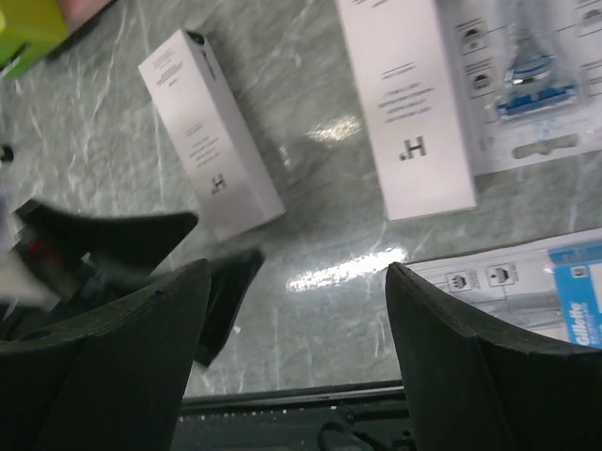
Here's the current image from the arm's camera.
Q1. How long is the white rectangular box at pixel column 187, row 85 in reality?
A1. Approx. 6.5 inches

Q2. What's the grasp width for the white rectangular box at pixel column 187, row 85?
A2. Approx. 2.5 inches

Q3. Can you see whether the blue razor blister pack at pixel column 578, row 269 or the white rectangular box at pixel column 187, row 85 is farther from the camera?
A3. The white rectangular box

